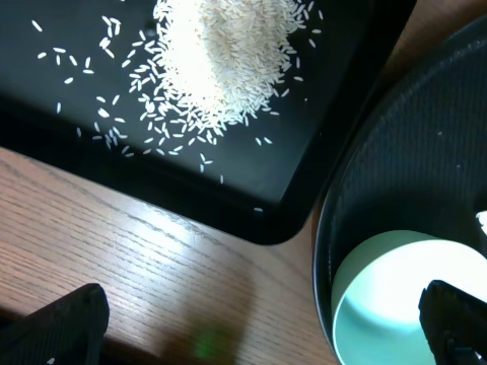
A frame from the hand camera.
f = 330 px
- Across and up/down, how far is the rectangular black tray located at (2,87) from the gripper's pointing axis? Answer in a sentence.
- It's 169 mm left and 35 mm up in the gripper's frame.
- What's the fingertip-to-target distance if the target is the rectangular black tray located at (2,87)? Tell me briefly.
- approx 225 mm
